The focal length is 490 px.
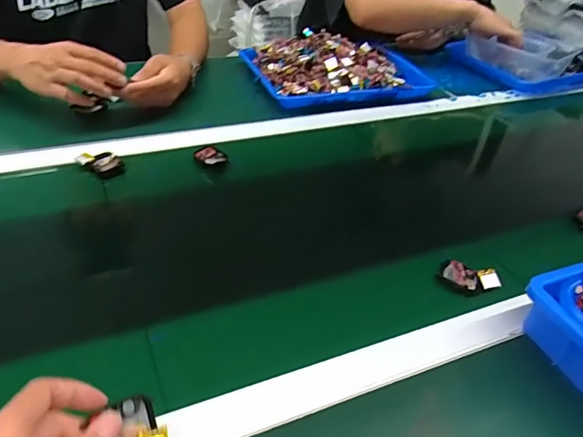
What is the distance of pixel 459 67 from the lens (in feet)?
3.504

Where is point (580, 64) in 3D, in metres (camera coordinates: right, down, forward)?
(0.639, -0.342, 1.106)

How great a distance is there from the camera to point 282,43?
97.5 cm

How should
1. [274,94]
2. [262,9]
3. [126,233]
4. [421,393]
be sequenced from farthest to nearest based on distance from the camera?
[262,9] → [126,233] → [274,94] → [421,393]

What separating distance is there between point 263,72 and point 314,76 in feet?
0.307

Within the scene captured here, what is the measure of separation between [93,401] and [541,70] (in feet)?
3.367

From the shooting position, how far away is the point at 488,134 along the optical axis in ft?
7.803

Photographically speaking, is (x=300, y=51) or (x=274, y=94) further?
(x=300, y=51)

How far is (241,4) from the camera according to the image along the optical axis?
2352 mm

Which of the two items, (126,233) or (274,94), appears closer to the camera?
(274,94)

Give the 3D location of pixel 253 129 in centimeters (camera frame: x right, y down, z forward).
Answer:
(-6.3, -14.9, 82.0)

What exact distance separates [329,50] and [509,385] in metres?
0.667

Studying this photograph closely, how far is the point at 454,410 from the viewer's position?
0.427 m

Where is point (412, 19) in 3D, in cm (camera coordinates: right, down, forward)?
(24.0, -39.3, 97.9)

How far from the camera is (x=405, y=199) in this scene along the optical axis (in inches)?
61.92

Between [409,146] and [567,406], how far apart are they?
106.9 cm

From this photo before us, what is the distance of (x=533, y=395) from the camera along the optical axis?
47.1cm

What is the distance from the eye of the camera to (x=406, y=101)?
36.58 inches

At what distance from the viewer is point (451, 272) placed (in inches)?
21.88

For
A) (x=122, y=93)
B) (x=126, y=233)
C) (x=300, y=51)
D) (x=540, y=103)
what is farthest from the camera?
(x=540, y=103)

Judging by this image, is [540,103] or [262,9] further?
[262,9]

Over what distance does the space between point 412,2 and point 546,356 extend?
2.381 ft

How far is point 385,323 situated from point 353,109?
1.442 ft
